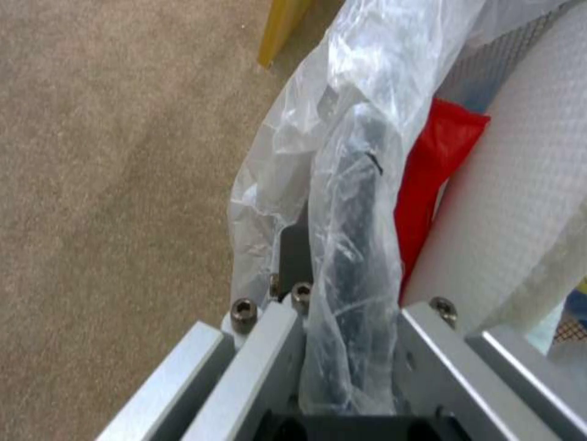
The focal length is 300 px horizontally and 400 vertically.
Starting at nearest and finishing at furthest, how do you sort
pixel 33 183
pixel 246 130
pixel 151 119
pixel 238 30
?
1. pixel 33 183
2. pixel 151 119
3. pixel 246 130
4. pixel 238 30

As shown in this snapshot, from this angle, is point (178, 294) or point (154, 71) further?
point (154, 71)

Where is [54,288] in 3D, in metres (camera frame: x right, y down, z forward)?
(-0.280, 0.057, 0.347)

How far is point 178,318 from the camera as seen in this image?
38.3cm

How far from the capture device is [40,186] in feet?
1.246

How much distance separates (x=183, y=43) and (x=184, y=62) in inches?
1.40

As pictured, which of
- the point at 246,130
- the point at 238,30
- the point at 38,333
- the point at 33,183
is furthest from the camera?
the point at 238,30

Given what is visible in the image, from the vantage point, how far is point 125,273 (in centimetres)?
37.9

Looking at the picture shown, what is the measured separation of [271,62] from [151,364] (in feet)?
1.529

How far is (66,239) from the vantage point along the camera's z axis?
369 millimetres

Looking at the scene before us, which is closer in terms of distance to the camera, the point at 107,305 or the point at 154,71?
the point at 107,305

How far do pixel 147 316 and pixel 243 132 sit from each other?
27.3 cm

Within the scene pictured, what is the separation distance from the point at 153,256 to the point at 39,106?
0.757 feet

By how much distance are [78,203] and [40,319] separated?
0.376ft

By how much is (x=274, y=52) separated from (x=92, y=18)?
32.0 cm

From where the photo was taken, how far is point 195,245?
425mm

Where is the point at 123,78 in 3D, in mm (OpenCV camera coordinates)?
(-274, -173, 478)

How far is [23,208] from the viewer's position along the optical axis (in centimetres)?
36.5

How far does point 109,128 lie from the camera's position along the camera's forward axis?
0.440 metres

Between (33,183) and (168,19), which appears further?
(168,19)

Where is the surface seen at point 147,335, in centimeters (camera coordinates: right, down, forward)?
(-17.9, 10.3, 36.4)

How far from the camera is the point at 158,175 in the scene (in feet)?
1.447

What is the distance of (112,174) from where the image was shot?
1.369 ft
